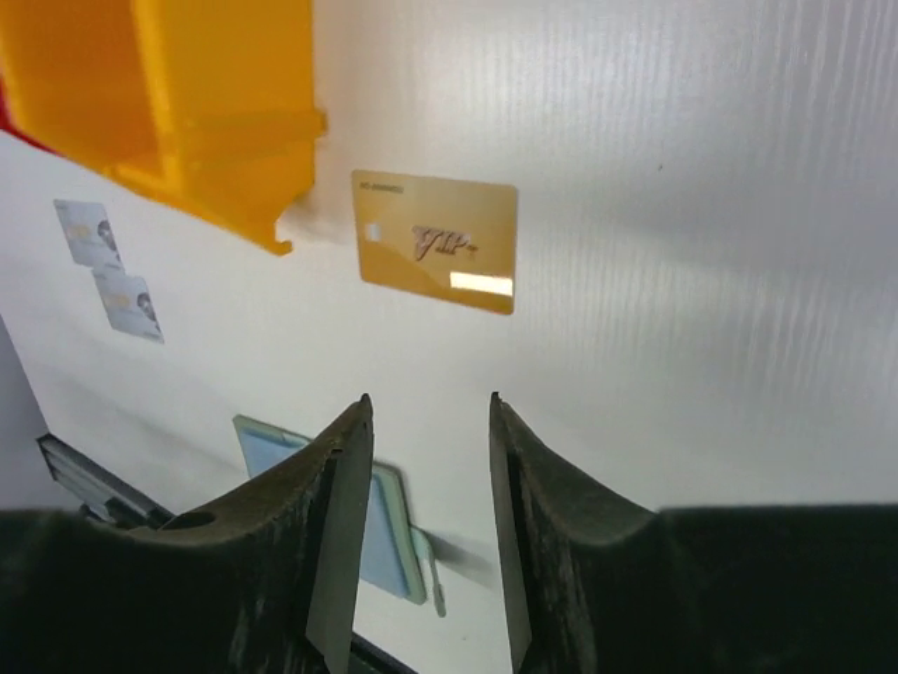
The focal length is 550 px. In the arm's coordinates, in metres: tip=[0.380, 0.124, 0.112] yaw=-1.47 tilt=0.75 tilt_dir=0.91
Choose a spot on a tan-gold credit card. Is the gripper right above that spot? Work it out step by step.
Tan-gold credit card: pixel (438, 238)
Spot straight below the gripper: (565, 318)
Offset right in the image ≈ -0.060 m
Offset up in the image ≈ 0.026 m
Image right, in the arm's axes = (cos(yaw), sin(yaw)) = (cos(-1.47), sin(-1.47)) = (0.101, -0.995)
Image up, in the arm's axes = (-sin(yaw), cos(yaw)) = (0.995, 0.101)
Move = offset right × image right + offset up × image up = -0.060 × (0.101, -0.995) + 0.026 × (0.995, 0.101) = (0.020, 0.062) m
Goal = tip + move = (0.380, 0.124) + (0.020, 0.062) = (0.400, 0.186) m
Distance to move = √(0.020² + 0.062²) = 0.065 m
Lined up (within 0.02 m)? 0.065 ≥ 0.02, so no
